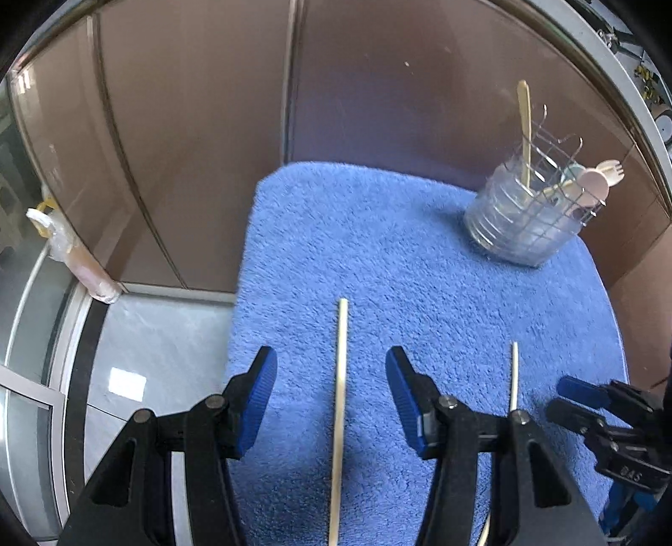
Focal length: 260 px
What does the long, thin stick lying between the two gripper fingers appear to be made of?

It appears to be made of wood.

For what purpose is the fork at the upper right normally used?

A fork is normally used for picking up and eating food.

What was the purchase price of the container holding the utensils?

The photo does not show what the container cost, so I cannot tell.

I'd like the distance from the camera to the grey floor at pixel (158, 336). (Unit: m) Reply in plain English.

The distance between the lens and the grey floor at pixel (158, 336) is 0.578 metres.

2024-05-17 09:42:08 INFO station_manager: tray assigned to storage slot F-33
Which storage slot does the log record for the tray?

Slot F-33.

